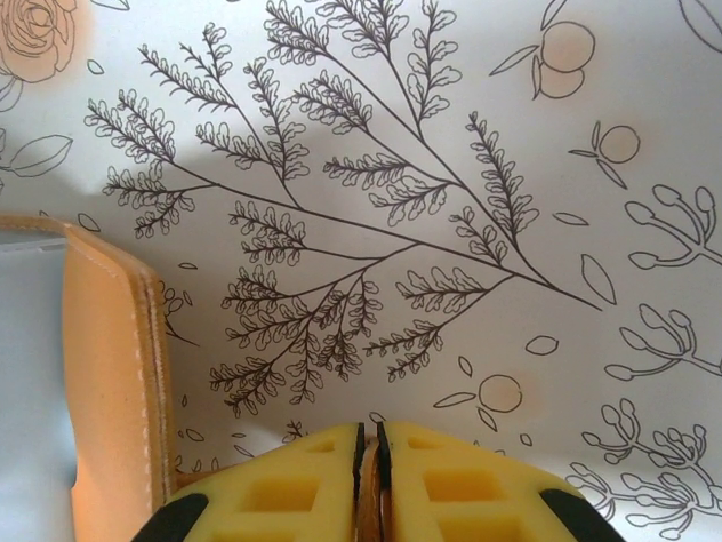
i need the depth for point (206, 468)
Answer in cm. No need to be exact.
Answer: Roughly 12 cm from the viewpoint.
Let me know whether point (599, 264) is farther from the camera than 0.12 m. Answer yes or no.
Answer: No.
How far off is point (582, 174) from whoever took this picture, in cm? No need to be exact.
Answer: I'd estimate 8 cm.
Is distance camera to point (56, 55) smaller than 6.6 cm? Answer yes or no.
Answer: No.
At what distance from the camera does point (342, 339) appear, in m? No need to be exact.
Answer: 0.10 m or so.
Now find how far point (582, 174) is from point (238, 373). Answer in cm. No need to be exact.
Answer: Roughly 9 cm.
